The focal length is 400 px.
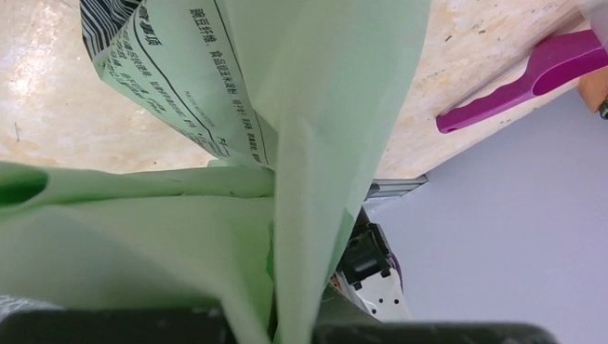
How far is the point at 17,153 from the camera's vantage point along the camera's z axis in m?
0.245

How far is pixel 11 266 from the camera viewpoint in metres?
0.060

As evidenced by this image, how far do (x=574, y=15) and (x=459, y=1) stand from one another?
0.189 metres

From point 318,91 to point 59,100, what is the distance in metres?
0.198

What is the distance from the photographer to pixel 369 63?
0.089 metres

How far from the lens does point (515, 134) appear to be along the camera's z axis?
0.810m

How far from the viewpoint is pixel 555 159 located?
2.530 feet

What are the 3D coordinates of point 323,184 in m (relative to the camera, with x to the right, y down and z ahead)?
(0.004, 0.003, 0.085)

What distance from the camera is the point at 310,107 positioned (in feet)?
0.278

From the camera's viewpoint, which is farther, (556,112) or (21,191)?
(556,112)

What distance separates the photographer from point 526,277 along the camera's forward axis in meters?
0.797

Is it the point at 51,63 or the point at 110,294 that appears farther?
the point at 51,63

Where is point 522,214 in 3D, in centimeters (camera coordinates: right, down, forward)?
(42.5, 8.3, 80.3)

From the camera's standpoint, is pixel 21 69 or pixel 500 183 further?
pixel 500 183

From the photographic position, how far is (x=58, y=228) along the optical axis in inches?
2.45

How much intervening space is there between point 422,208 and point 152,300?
0.912m

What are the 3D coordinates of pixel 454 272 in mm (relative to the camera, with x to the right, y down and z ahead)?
(323, 219, 880)

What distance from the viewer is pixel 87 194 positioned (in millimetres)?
75

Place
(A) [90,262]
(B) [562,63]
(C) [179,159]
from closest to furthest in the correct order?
(A) [90,262], (C) [179,159], (B) [562,63]

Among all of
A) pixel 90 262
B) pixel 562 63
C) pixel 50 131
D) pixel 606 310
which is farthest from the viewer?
pixel 606 310

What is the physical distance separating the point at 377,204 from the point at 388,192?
77mm

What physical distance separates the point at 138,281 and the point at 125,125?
0.758ft

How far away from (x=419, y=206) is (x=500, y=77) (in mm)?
479
